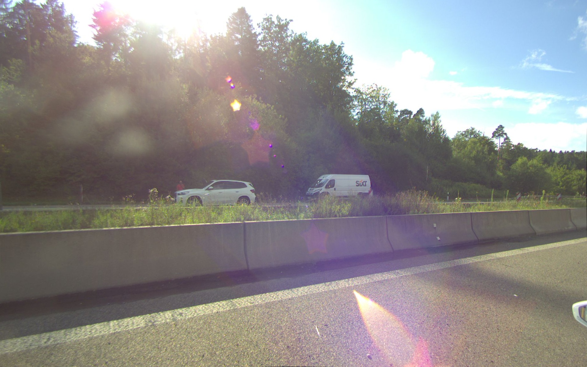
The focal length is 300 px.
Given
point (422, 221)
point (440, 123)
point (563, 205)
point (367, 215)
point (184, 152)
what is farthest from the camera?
point (440, 123)

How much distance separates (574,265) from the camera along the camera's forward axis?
5.99m

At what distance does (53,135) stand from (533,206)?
95.1 ft

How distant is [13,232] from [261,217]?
3.53 metres

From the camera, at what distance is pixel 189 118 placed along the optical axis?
79.7ft

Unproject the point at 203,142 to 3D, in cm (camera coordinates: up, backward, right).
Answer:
(358, -2571, -789)

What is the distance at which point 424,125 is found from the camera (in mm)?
71961

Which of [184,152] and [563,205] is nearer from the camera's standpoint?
[563,205]

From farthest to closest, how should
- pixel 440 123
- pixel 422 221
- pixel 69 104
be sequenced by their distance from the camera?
pixel 440 123 > pixel 69 104 > pixel 422 221

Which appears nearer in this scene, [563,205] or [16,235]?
[16,235]

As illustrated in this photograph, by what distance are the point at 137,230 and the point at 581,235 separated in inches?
507

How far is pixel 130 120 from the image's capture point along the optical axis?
981 inches

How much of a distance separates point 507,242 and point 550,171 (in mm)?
81550

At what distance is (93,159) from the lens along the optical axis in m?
23.3

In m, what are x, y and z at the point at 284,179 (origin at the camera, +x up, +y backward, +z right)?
(0.65, -29.97, -1.08)

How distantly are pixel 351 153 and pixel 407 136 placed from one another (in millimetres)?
40843

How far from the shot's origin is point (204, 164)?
86.7ft

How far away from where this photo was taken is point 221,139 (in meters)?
24.9

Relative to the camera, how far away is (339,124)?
33.9 m

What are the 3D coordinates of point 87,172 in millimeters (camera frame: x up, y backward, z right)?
(916, -21938, -15176)

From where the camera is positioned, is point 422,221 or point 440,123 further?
point 440,123

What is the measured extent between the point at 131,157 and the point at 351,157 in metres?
22.8

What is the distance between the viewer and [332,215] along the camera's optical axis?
6.30 meters
